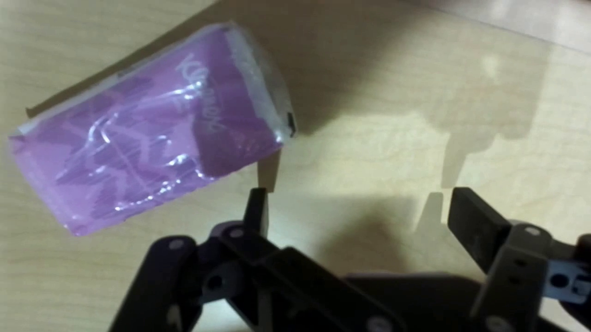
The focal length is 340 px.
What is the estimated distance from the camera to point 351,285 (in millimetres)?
82

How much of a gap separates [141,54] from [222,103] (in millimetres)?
47

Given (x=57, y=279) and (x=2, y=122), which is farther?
(x=57, y=279)

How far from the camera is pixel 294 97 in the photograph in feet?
0.52

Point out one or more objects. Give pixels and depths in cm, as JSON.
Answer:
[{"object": "purple packet", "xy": [152, 133], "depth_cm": 14.1}]

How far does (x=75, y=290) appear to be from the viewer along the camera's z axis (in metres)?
0.18

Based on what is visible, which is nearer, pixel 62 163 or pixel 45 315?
pixel 62 163

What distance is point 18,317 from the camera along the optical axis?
0.609 ft

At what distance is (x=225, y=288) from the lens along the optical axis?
0.380 feet

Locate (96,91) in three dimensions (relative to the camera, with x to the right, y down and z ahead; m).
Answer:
(-0.084, -0.032, 0.142)

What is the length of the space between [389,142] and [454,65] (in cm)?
4.6

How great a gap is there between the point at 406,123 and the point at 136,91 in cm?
12.1

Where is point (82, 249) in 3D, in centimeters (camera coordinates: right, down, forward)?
(-11.1, 4.3, 17.6)

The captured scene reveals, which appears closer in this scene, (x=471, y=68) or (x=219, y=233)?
(x=219, y=233)

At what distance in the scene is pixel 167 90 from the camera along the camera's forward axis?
13.6 cm

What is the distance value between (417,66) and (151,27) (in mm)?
121

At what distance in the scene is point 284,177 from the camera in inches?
6.68

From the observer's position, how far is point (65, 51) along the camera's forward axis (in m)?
0.15
